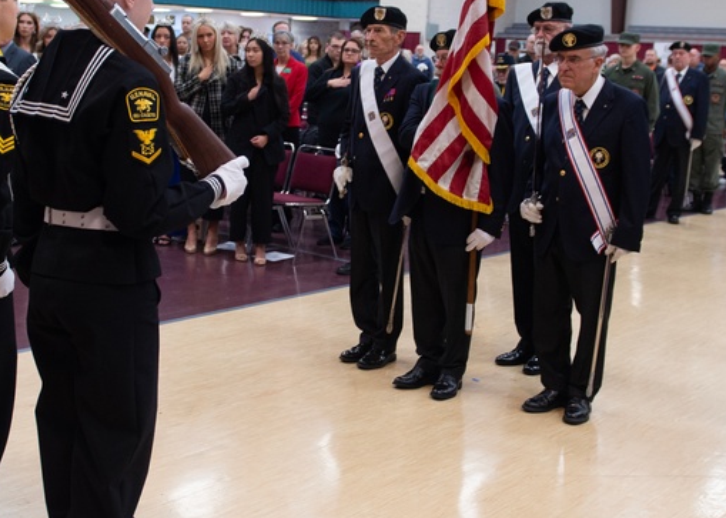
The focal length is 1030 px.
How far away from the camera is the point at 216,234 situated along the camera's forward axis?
795 cm

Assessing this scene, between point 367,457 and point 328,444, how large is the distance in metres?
0.19

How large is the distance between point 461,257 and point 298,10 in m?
24.2

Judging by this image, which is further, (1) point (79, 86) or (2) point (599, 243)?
(2) point (599, 243)

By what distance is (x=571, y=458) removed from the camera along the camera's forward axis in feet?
14.1

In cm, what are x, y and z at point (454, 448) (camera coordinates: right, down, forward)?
(38, 78, 433)

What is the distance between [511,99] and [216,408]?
217 centimetres

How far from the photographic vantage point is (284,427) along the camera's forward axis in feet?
14.5

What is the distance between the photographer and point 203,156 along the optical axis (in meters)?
2.57

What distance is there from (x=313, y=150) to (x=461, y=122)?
11.9 ft

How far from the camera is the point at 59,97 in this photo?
2.45 metres

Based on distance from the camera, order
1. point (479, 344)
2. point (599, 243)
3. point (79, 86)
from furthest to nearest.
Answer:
point (479, 344) → point (599, 243) → point (79, 86)

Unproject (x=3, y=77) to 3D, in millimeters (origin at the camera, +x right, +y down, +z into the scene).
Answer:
(-1011, -509, 2833)

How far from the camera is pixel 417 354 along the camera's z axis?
5.44m

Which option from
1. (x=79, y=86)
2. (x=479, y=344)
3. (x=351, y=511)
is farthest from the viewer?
(x=479, y=344)

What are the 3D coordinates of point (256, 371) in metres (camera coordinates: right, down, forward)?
(-0.54, 0.56, 5.17)

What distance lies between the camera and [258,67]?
292 inches

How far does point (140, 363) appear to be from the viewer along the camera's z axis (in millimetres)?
2582

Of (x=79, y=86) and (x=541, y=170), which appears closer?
(x=79, y=86)

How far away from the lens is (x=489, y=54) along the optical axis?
495 centimetres

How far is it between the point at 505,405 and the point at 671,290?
308 centimetres

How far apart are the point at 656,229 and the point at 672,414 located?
18.9 ft

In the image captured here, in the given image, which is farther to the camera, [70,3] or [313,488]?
[313,488]
